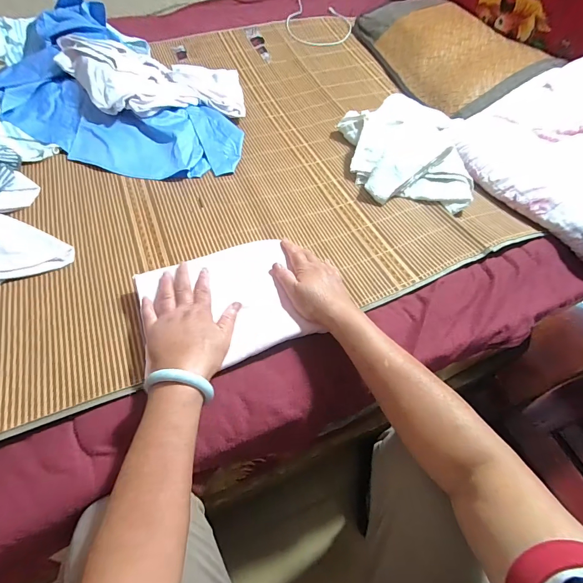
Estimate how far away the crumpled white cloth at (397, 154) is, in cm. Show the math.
Endpoints: (350, 170), (468, 171)
Actual size ≈ 24.6 cm
Apparent size = √((468 − 350)² + (171 − 170)²) = 118 px
Focal length ≈ 350 px
Distance = focal length × actual size / apparent size = 350 × 24.6 / 118 = 73.0 cm
